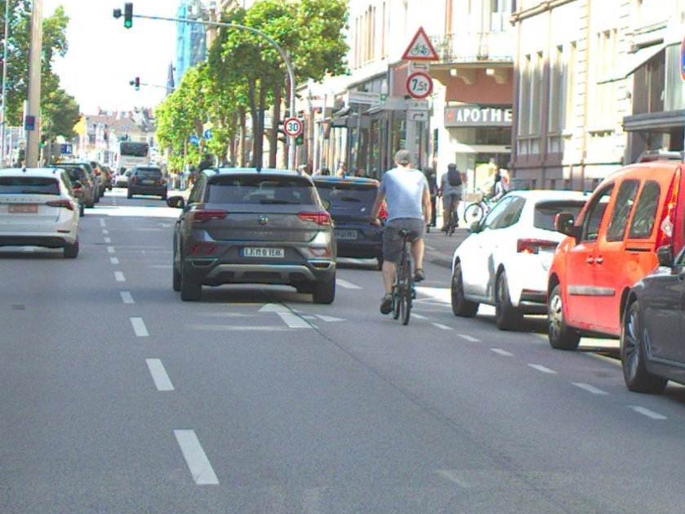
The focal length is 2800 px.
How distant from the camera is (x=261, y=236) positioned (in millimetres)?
31283

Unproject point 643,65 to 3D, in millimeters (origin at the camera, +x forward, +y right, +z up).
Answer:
(63329, 6792, 4293)

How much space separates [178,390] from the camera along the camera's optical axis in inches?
773

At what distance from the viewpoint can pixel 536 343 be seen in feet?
86.8

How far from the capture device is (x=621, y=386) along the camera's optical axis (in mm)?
21296

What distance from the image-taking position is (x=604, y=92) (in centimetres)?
6737

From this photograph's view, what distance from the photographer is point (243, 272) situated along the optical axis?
31.4 meters

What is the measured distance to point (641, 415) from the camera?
744 inches

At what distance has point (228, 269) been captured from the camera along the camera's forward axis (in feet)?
103

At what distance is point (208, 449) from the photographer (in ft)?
51.1
